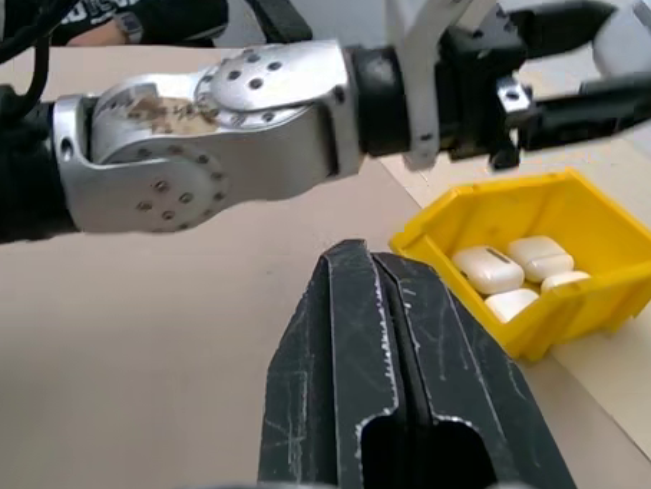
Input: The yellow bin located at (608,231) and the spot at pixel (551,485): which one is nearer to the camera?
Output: spot at pixel (551,485)
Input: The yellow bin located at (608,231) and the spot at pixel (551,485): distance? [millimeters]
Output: 431
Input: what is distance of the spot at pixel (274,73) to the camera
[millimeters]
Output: 229
